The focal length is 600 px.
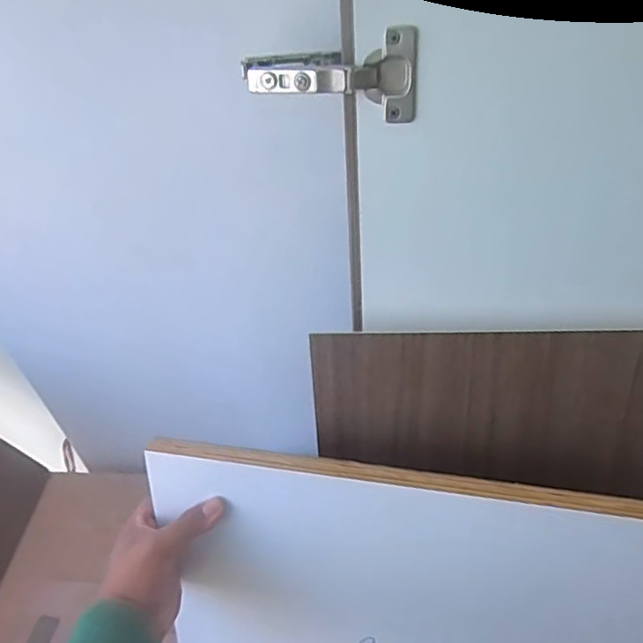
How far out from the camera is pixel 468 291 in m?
0.470

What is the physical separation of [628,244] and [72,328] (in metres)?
0.703

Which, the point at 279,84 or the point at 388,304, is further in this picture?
the point at 388,304

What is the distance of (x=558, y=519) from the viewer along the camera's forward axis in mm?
595

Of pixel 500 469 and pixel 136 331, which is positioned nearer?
pixel 500 469

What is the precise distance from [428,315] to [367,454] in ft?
0.470

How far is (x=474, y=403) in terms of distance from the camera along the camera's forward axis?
505 mm

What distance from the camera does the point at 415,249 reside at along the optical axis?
469mm

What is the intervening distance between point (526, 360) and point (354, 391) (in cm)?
14.2

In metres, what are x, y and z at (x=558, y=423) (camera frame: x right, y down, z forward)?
(0.200, 0.086, 0.505)

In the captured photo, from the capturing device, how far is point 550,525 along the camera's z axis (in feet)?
1.964

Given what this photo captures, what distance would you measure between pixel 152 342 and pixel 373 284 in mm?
481

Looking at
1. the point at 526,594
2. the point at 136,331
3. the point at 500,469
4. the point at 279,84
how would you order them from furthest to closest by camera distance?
1. the point at 136,331
2. the point at 526,594
3. the point at 500,469
4. the point at 279,84

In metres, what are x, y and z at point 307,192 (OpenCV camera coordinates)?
(-0.018, -0.168, 0.779)

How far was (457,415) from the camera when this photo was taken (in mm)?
511

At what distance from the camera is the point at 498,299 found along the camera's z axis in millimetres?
468

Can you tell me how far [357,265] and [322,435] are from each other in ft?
0.513

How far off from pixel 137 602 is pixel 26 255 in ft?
1.565

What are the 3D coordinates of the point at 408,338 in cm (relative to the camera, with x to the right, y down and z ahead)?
(6.9, 1.4, 47.9)

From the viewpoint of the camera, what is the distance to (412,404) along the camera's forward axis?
0.509 m

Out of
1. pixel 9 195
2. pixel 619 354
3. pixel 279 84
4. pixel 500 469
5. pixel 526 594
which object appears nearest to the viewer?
pixel 279 84

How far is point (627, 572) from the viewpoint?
554 millimetres
